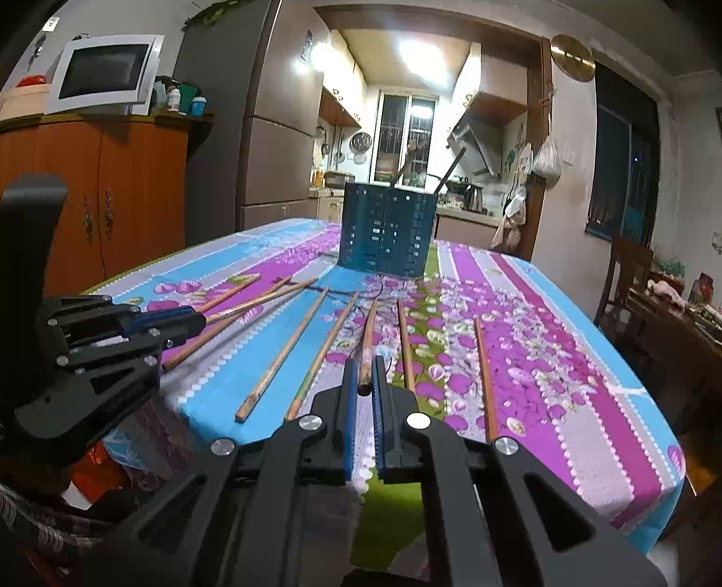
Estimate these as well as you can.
does point (299,231) sit closer to the lens than point (380,136) does
=> yes
Give the pixel coordinates of the flowery cloth.
=> (569,363)
